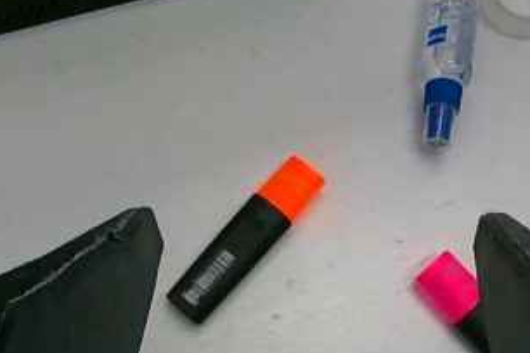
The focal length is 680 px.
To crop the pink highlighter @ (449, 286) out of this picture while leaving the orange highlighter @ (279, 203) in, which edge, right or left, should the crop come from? Right
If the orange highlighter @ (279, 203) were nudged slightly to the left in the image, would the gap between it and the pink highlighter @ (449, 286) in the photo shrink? No
